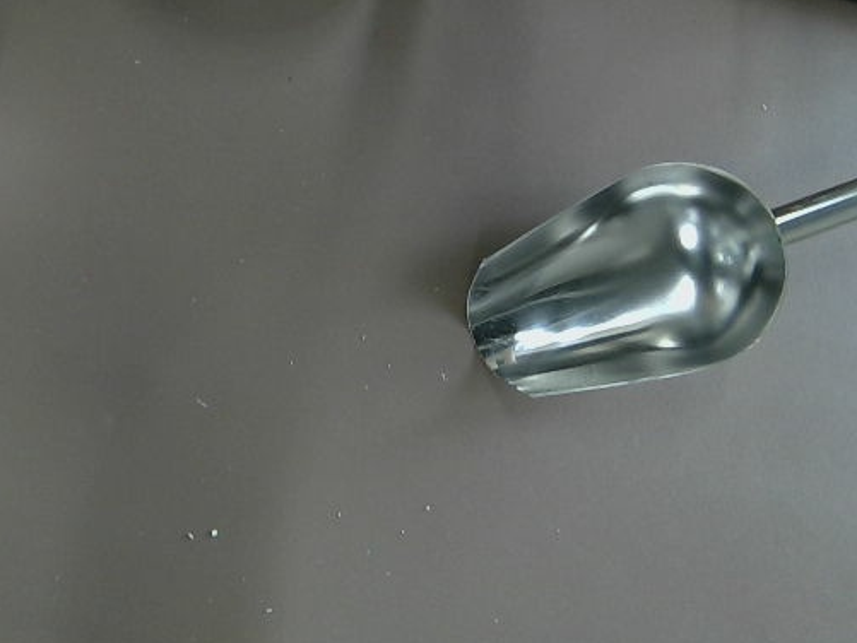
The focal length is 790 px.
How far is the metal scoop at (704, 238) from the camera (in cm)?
36.9
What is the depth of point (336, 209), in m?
0.403
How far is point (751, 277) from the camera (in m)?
0.371
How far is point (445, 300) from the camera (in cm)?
40.1
